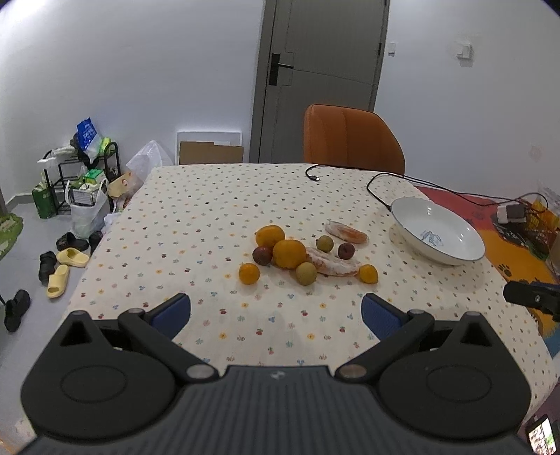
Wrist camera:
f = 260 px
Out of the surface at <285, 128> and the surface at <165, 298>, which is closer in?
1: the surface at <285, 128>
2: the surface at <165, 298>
2: the surface at <165, 298>
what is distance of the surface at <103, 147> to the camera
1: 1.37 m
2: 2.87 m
1: 1.37 m
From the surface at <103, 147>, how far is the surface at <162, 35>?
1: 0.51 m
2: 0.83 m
2: 0.83 m
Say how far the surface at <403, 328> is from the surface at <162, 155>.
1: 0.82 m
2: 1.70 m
2: 1.70 m
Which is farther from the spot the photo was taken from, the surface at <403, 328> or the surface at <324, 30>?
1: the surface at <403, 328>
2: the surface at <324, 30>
2: the surface at <324, 30>
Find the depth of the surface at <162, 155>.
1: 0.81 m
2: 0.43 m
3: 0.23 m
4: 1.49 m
4: 1.49 m
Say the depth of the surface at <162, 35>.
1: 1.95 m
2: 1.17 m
2: 1.17 m
